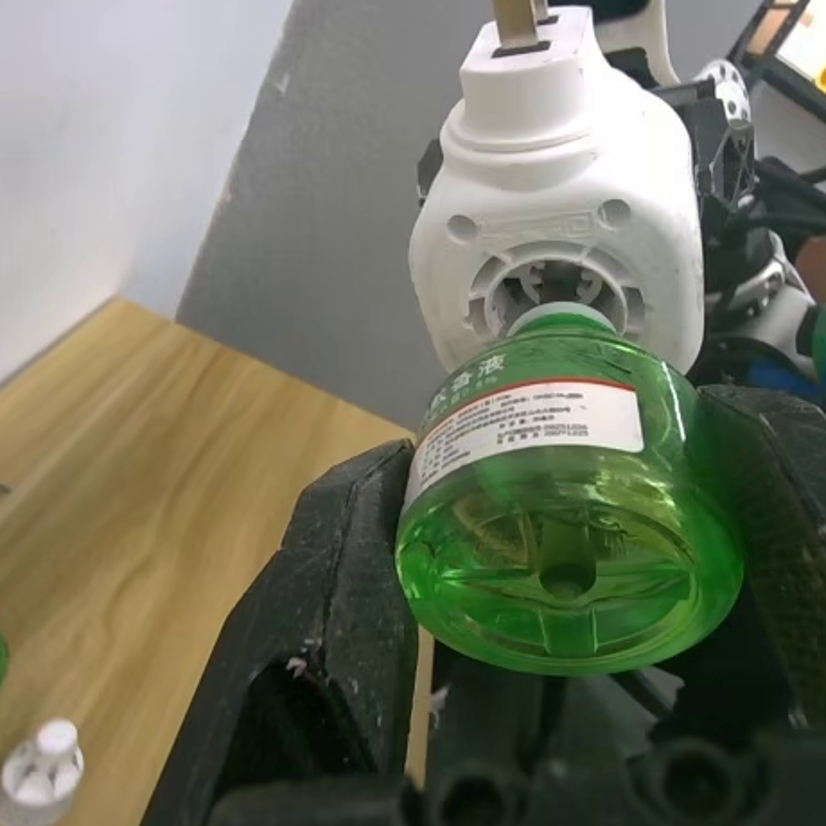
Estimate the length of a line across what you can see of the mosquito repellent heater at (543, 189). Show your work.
True size ~ 4.7 cm
Edge pixels: (428, 189), (695, 189)
Size in pixels = 695 - 428 = 267 px
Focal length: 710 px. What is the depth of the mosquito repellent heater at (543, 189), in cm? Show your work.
Depth = focal length * true size / size in pixels = 710 * 4.7 / 267 = 12.5 cm
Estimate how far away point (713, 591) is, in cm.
8.6
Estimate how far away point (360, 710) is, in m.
0.07
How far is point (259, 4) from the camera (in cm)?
44.8
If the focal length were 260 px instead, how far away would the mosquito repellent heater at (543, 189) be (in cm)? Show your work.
Depth = focal length * true size / size in pixels = 260 * 4.7 / 267 = 4.6 cm
